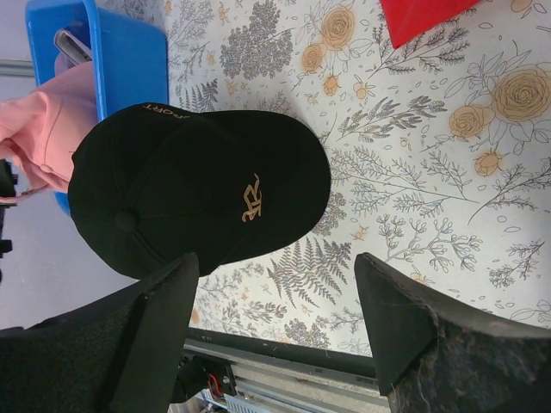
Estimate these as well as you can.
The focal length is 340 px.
The hat at pixel (226, 187) stays put; to reach it, must the pink fabric at pixel (45, 125) move farther from the camera or closer to it? Answer: Closer.
To get the gold emblem at pixel (251, 193) over to the pink fabric at pixel (45, 125), would it have to go right or left in the image? Answer: Left.
In the image, to move the gold emblem at pixel (251, 193) to the pink fabric at pixel (45, 125), is the direction down or up? Answer: Up.
Compared to the pink fabric at pixel (45, 125), which way vertically is the hat at pixel (226, 187) in the image, down or up? Answer: Down.
Quick one: in the image, is the pink fabric at pixel (45, 125) right of the hat at pixel (226, 187) or left of it? Answer: Left.
Quick one: is the pink fabric at pixel (45, 125) closer to the lens than the gold emblem at pixel (251, 193), or farther? Answer: Farther.
